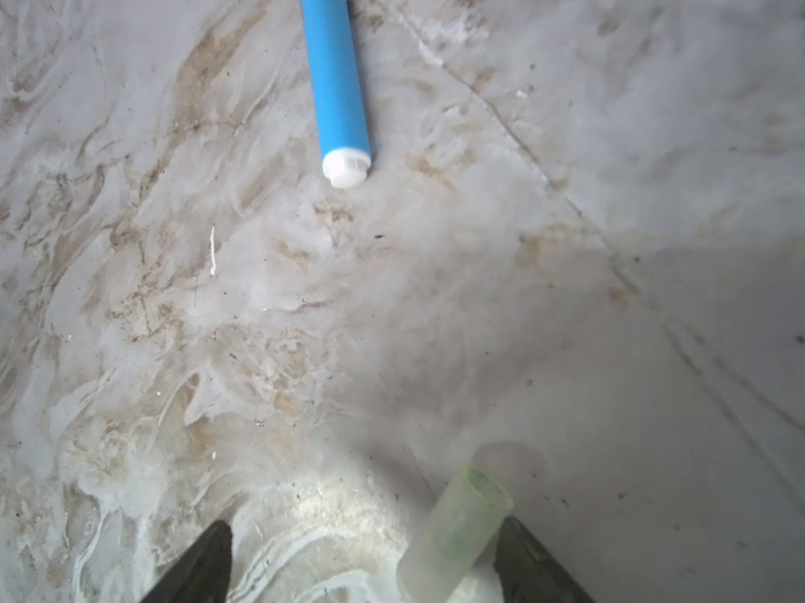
Need depth of the translucent whitish pen cap near [345, 163] from the camera. Use cm. Just the number. 11
